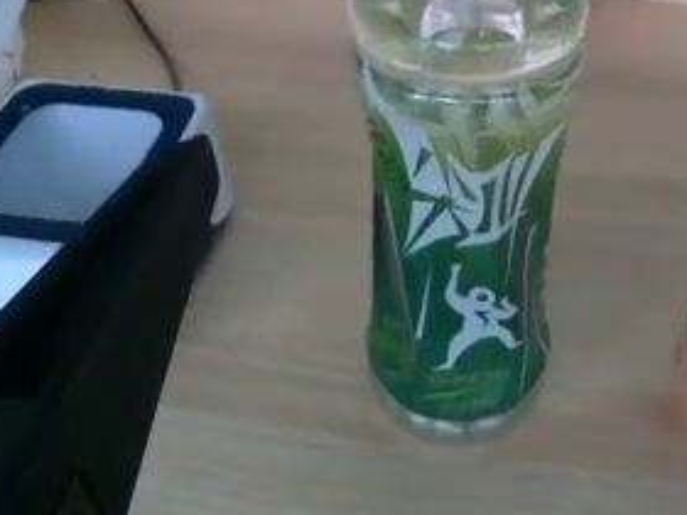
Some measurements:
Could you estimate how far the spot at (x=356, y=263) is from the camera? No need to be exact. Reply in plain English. The depth is 394 millimetres.
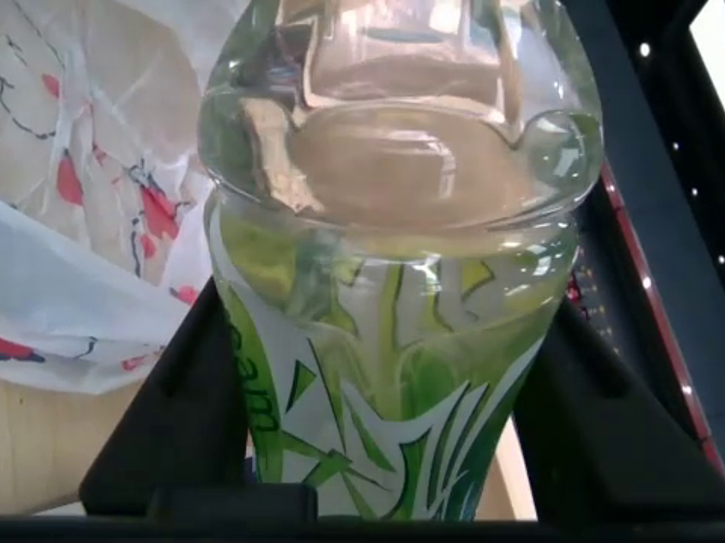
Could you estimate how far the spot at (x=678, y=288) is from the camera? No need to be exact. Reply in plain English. The depth is 2550 millimetres.
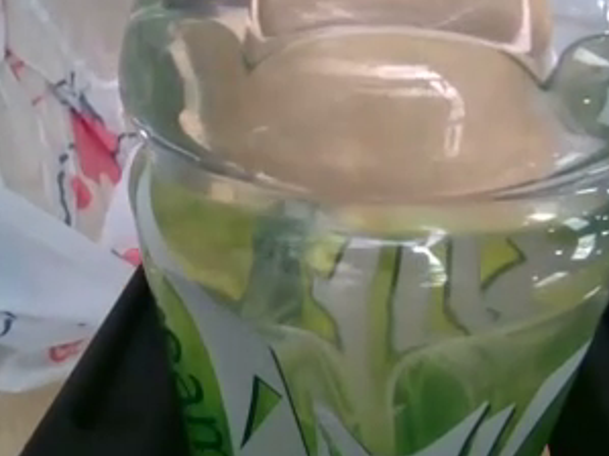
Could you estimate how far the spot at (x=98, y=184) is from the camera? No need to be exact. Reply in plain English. The depth is 322 millimetres.
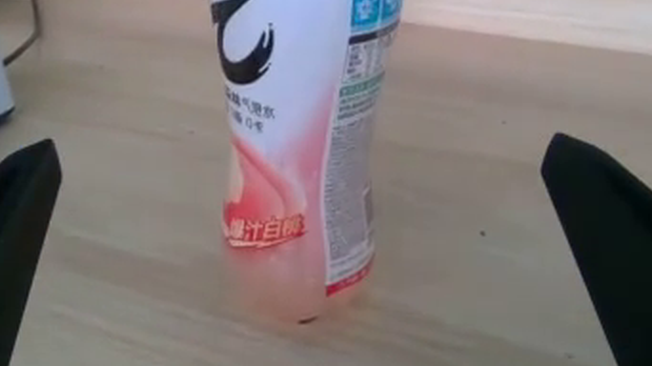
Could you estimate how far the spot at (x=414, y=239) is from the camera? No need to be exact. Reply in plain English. The depth is 341 millimetres.
